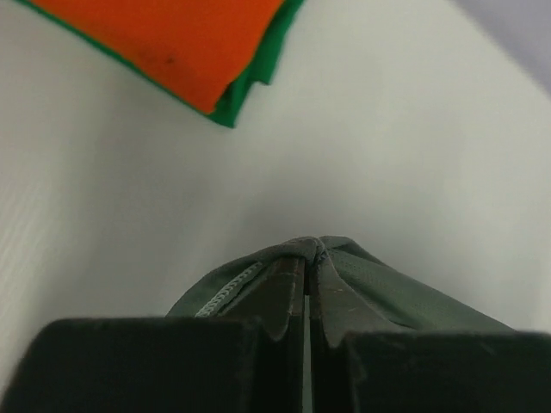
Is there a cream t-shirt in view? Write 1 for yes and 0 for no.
0
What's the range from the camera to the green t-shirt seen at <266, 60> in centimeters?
Around 30.3 cm.
